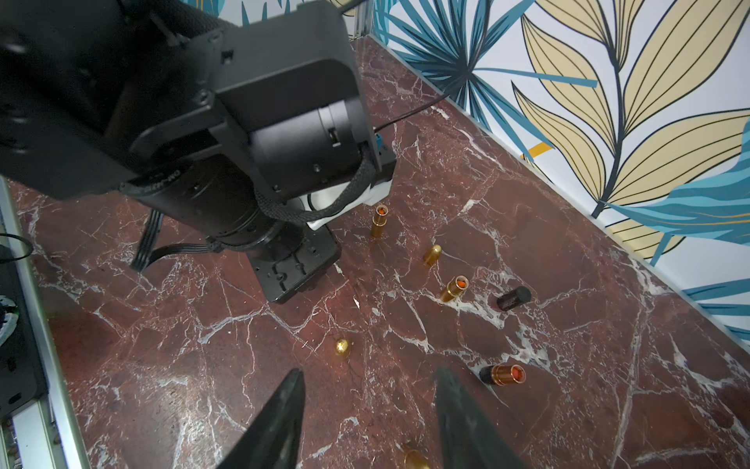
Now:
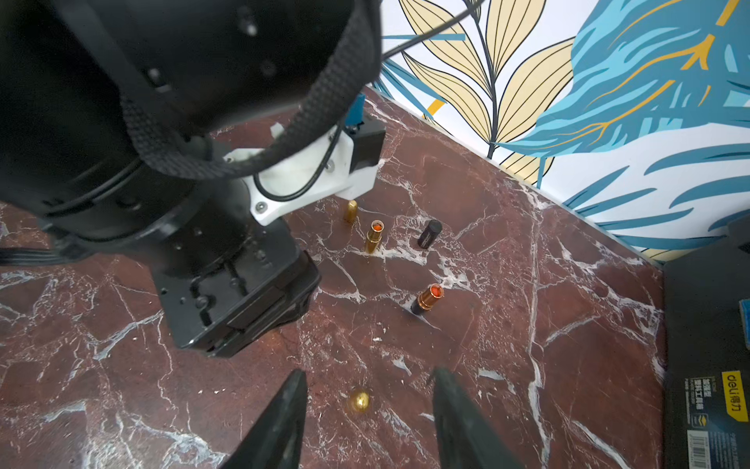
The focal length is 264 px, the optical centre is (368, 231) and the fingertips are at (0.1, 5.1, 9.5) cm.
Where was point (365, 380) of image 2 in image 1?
[422, 437]
